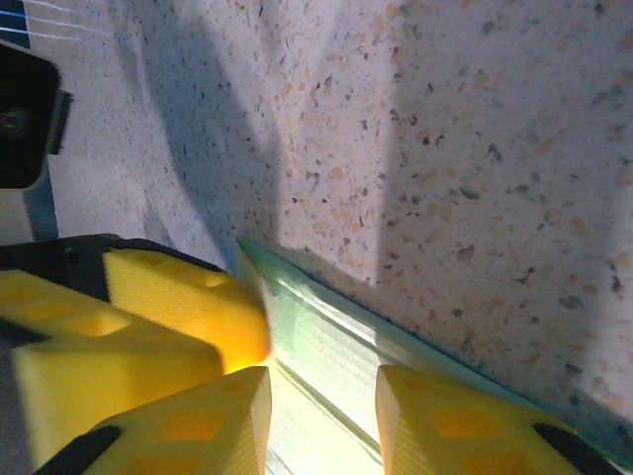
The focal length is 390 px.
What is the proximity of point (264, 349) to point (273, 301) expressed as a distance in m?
0.019

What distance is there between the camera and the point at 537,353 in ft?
0.228

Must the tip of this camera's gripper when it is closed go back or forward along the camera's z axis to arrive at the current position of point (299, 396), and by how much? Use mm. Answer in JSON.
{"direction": "forward", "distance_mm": 39}

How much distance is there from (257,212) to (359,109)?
0.183 feet

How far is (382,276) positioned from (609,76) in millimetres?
58

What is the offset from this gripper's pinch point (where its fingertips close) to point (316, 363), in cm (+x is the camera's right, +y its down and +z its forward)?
(-0.2, 0.4, 2.8)

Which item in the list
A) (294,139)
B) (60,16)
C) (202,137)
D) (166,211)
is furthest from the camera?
(60,16)

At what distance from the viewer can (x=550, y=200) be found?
0.209 feet

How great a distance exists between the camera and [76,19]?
0.274 meters

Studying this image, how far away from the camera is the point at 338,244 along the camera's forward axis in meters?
0.105

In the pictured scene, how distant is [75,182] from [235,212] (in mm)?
318

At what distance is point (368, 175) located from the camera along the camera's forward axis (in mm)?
93

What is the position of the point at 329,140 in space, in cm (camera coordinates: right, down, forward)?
(0.3, -2.6, 10.1)

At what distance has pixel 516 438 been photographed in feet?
0.193

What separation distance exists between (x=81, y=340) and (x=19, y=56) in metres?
0.091

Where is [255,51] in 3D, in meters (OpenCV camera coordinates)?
(-0.019, -0.058, 0.119)

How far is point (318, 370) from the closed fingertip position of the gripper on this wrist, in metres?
0.029

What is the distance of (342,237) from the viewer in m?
0.103

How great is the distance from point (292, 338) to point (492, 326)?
0.070 m

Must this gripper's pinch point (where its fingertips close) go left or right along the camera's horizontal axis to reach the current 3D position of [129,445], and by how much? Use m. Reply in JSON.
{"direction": "left", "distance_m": 0.030}

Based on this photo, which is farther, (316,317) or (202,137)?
(202,137)

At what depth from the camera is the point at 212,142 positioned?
150 mm

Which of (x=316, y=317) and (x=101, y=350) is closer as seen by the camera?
(x=101, y=350)

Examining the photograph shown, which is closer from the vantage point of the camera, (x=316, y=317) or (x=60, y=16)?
(x=316, y=317)

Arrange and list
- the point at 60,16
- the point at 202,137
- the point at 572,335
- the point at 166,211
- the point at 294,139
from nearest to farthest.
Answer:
1. the point at 572,335
2. the point at 294,139
3. the point at 202,137
4. the point at 166,211
5. the point at 60,16

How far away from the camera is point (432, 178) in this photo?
0.080 meters

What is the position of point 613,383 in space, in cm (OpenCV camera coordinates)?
(4.7, 2.3, 6.1)
